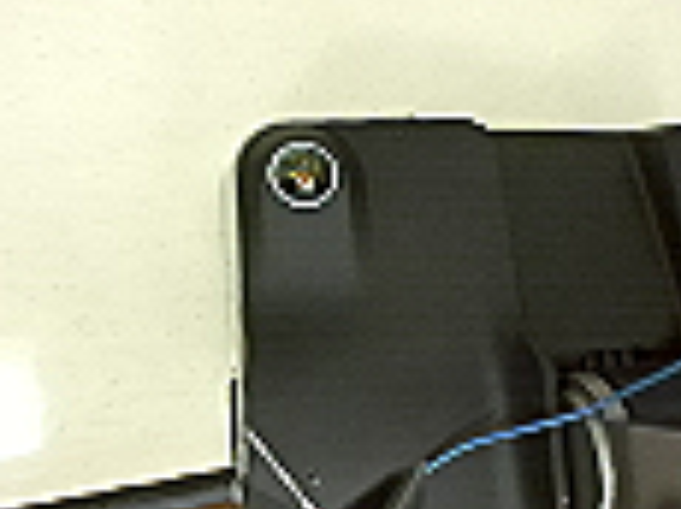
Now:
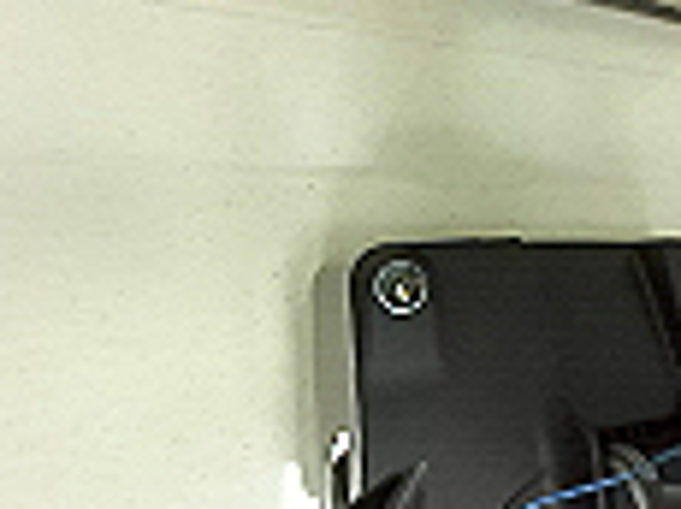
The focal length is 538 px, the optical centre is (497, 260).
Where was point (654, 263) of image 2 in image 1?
[651, 155]
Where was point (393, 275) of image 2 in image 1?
[292, 158]
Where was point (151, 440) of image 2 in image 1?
[62, 366]
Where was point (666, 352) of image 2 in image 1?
[661, 263]
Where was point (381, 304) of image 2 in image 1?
[275, 193]
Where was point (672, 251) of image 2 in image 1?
[675, 140]
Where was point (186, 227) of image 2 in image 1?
[90, 122]
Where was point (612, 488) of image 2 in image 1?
[570, 424]
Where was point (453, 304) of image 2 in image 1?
[377, 199]
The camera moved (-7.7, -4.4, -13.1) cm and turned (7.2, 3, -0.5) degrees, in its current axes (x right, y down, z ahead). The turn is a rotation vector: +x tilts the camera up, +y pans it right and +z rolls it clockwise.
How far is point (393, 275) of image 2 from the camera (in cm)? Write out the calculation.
Same point in image 1: (292, 158)
Lens distortion: small
Corrected for the turn = (292, 158) rotated by (-7.2, -3, 0.5) degrees = (263, 223)
Parallax in x = 263 - 393 = -130 px
Pixels from centre = 263 - 497 = -234 px
Depth = (focal length * move right - pixels from centre * move ahead) / parallax = (538 * (-7.7) - (-234) * (-13.1)) / (-130) = (-4142.6 - 3065.4) / (-130) = -7208 / (-130) = 55.4 cm
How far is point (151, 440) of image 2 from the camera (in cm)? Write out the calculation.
Same point in image 1: (62, 366)
Lens distortion: small
Corrected for the turn = (62, 366) rotated by (-7.2, -3, 0.5) degrees = (-4, 441)
Parallax in x = -4 - 151 = -155 px
Pixels from centre = -4 - 497 = -501 px
Depth = (focal length * move right - pixels from centre * move ahead) / parallax = (538 * (-7.7) - (-501) * (-13.1)) / (-155) = (-4142.6 - 6563.1) / (-155) = -10705.7 / (-155) = 69.1 cm
